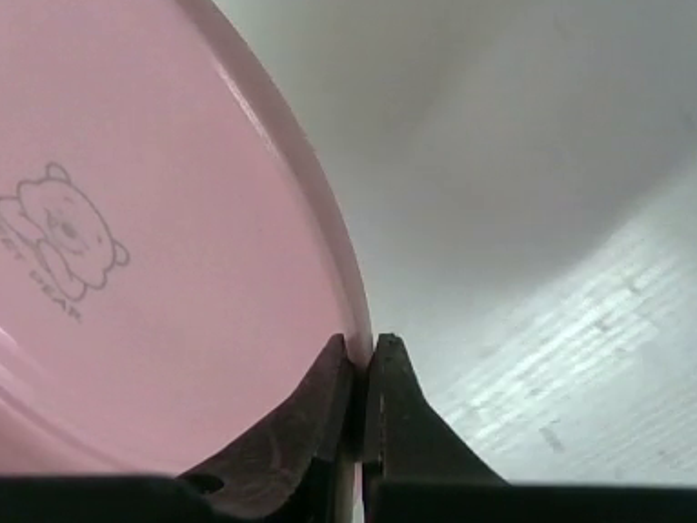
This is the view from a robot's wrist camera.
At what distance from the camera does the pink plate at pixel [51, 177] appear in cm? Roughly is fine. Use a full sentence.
Seen from the camera, the pink plate at pixel [51, 177] lies at a depth of 17 centimeters.
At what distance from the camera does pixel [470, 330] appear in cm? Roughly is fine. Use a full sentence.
Seen from the camera, pixel [470, 330] lies at a depth of 30 centimeters.
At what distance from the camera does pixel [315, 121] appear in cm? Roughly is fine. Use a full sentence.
Seen from the camera, pixel [315, 121] lies at a depth of 32 centimeters.
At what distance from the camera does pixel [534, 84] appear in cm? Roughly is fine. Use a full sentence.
Seen from the camera, pixel [534, 84] lies at a depth of 26 centimeters.
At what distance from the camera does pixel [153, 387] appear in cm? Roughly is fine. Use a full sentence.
Seen from the camera, pixel [153, 387] lies at a depth of 19 centimeters.
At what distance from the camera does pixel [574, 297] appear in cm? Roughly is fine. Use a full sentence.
Seen from the camera, pixel [574, 297] lies at a depth of 27 centimeters.
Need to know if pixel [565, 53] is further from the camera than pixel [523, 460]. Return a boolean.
False
